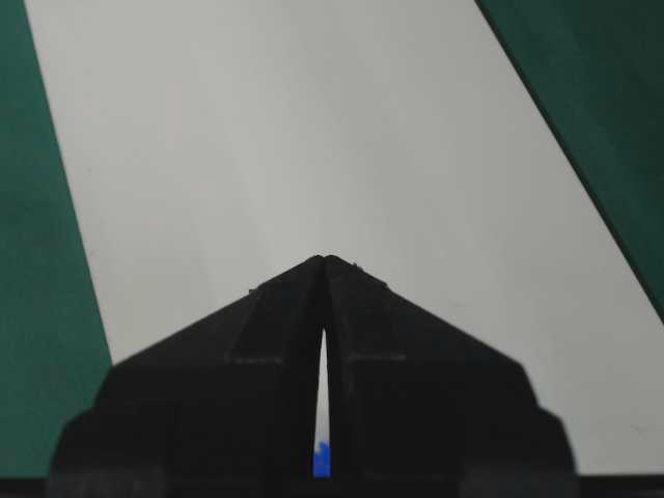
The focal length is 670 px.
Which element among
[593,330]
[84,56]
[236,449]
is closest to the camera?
[236,449]

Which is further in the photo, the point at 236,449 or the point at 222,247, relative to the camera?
the point at 222,247

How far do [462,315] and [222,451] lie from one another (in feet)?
0.77

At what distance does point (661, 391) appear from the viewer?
27.4 cm

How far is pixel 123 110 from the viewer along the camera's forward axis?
34.9 cm

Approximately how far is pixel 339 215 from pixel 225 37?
12.4 cm

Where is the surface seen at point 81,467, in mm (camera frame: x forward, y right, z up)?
(66, -24, -20)

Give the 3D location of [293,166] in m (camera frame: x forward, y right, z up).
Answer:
(0.328, -0.017, 0.045)

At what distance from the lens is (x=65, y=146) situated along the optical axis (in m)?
0.34

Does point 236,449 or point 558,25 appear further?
point 558,25

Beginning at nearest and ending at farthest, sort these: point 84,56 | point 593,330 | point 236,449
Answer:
point 236,449, point 593,330, point 84,56

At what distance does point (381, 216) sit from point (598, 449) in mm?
134

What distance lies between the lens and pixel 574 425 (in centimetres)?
27.0

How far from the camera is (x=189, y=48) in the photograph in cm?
36.1

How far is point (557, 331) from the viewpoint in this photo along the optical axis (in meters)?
0.29

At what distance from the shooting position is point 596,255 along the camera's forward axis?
298 mm

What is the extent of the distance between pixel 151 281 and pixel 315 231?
0.08m

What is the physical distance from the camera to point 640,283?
30.2 cm

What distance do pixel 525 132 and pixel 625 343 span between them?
109 millimetres

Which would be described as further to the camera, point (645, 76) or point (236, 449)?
point (645, 76)

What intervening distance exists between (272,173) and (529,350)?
144mm

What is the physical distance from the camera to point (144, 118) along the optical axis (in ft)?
1.14

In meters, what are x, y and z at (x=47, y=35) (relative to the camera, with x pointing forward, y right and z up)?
(0.373, -0.155, 0.124)
